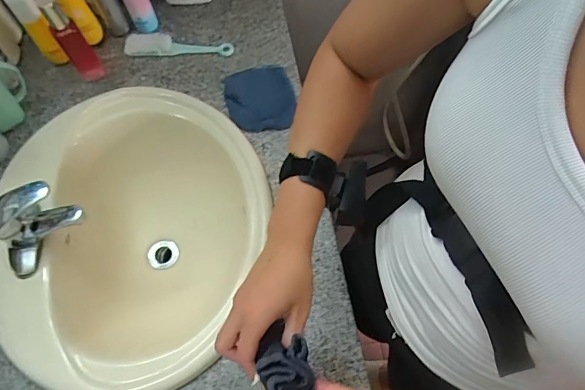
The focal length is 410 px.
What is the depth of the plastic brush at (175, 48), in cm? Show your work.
Edges: (124, 44), (233, 45)
True size parallel to the image plane ≈ 21.6 cm
Size in the image = √((233 - 124)² + (45 - 44)²) = 109 px
Distance = focal length × true size / size in the image = 410 × 21.6 / 109 = 81.2 cm
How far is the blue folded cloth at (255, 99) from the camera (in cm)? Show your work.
Edges: (223, 98), (296, 98)
True size parallel to the image plane ≈ 13.6 cm
Size in the image = 296 - 223 = 73 px
Distance = focal length × true size / size in the image = 410 × 13.6 / 73 = 76.4 cm
